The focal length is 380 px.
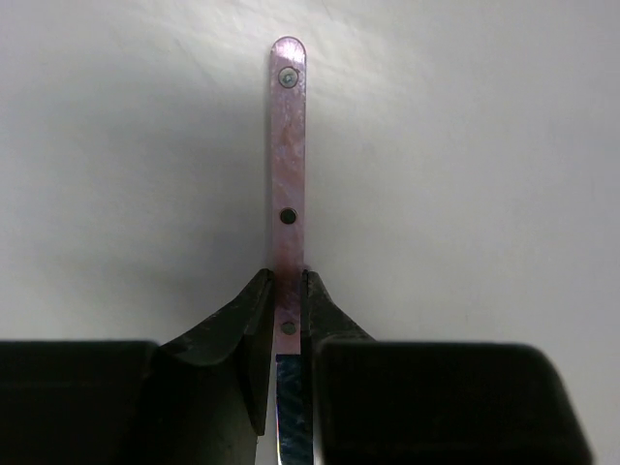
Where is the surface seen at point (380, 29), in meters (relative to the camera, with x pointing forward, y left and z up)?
(0.124, -0.026, 0.068)

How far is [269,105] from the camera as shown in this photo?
0.420 feet

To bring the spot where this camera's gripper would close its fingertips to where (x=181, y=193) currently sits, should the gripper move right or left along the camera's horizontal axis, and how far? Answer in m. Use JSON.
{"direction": "left", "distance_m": 0.037}

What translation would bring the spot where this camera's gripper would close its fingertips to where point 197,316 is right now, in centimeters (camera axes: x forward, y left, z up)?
(0.2, 3.7, -1.5)

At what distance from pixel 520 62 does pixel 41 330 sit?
204 mm

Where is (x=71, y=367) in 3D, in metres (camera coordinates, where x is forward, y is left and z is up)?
(0.033, 0.020, -0.011)

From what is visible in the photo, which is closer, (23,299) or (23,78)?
(23,78)

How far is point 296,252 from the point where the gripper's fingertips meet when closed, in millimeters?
14

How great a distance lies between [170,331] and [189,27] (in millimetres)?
110

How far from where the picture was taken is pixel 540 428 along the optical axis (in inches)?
1.17

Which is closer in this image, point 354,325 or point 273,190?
point 354,325

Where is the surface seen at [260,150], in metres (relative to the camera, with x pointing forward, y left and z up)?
(0.133, 0.015, 0.030)

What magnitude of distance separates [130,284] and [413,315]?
4.55 inches

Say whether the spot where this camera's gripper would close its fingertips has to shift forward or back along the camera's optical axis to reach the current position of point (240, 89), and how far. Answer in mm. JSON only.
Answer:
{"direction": "back", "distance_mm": 24}

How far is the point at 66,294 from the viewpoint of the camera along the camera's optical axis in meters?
0.142

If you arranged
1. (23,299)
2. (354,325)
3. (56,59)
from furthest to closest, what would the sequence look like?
(23,299) > (56,59) > (354,325)

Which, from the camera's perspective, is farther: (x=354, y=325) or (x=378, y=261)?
(x=378, y=261)

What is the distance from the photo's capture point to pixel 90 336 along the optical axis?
0.149 meters

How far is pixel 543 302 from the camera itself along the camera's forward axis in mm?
169

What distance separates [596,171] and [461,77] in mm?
71

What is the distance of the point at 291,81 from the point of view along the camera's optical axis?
12.4 centimetres

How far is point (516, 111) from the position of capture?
0.139m

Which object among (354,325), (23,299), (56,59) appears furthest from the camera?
(23,299)

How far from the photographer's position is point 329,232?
5.75 inches

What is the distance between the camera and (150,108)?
0.124 metres

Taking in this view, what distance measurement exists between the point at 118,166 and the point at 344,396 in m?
0.122

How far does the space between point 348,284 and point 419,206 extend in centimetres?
4.2
